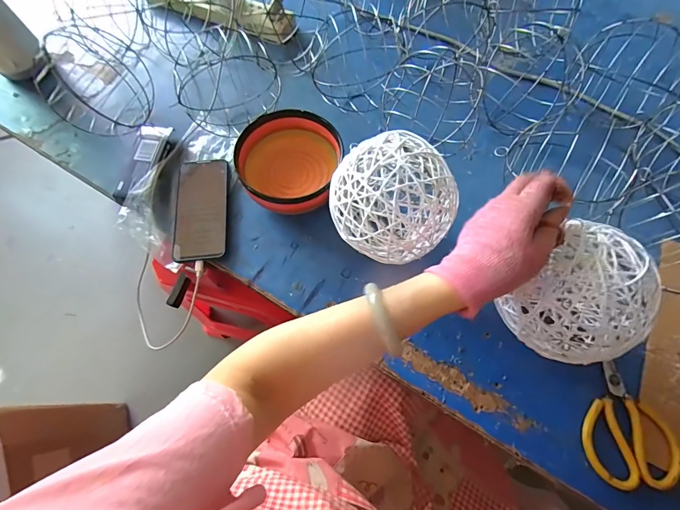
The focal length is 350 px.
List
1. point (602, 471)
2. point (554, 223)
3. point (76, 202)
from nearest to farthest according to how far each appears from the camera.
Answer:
point (554, 223), point (602, 471), point (76, 202)

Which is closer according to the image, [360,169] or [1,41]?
[360,169]

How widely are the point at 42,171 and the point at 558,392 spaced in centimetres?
170.7

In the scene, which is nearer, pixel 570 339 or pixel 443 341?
pixel 570 339

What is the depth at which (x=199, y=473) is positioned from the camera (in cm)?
22.0

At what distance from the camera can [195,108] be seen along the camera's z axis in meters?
0.584

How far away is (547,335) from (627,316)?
69 mm

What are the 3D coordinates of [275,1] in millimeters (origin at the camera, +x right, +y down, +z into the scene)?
(-123, -480, 668)

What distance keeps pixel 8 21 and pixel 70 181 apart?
79.6 centimetres

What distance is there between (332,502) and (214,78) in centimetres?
64.8

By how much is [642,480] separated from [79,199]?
1651mm

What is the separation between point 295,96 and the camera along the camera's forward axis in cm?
61.9

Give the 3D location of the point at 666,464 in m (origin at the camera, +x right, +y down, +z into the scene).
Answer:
(0.366, 0.235, 0.397)

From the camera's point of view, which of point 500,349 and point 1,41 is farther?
point 1,41

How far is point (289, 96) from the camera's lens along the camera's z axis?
2.024ft

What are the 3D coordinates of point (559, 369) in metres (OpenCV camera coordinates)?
(0.270, 0.141, 0.435)

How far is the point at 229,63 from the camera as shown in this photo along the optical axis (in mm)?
599

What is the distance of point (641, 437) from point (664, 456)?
0.027 m

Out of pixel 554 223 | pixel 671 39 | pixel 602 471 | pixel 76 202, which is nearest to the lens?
pixel 554 223

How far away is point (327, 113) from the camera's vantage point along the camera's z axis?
2.002 ft

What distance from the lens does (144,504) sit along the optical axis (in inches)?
7.17

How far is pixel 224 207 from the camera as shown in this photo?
53.0cm

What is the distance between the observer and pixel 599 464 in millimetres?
399
